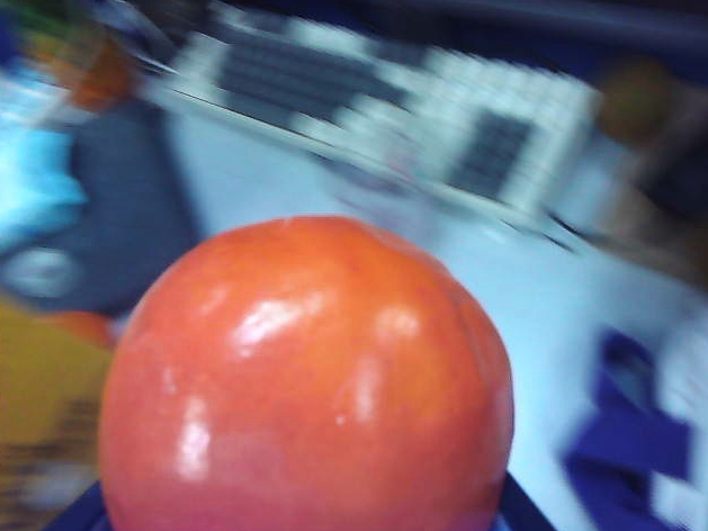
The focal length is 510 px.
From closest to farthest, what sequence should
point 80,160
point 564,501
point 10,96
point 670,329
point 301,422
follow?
point 301,422 → point 564,501 → point 670,329 → point 80,160 → point 10,96

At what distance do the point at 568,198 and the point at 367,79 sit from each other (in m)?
0.22

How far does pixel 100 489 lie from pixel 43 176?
0.55 metres

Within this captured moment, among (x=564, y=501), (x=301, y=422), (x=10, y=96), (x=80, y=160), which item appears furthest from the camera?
(x=10, y=96)

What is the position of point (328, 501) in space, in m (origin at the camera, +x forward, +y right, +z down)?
(0.066, -0.003, 0.030)

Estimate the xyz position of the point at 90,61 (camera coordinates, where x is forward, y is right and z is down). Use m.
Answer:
(0.583, -0.298, -0.231)

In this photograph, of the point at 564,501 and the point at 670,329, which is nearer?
the point at 564,501

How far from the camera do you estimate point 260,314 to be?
73mm

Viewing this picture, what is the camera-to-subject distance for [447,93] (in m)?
0.47

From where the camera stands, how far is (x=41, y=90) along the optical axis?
66.4cm

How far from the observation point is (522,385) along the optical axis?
382mm

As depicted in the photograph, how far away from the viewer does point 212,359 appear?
71 mm

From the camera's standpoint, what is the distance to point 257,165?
55.7 cm

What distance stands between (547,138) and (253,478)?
0.42 meters

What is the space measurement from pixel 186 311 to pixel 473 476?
0.05m

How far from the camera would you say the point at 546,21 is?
0.32 m

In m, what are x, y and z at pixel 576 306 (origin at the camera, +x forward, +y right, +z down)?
(0.401, 0.175, 0.032)

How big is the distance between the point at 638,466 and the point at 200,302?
0.30m

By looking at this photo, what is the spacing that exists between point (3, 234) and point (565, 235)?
21.29 inches

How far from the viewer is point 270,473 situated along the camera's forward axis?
0.217 feet

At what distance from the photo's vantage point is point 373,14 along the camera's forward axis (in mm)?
537

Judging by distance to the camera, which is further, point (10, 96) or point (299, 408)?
point (10, 96)

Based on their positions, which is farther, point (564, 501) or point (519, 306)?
point (519, 306)
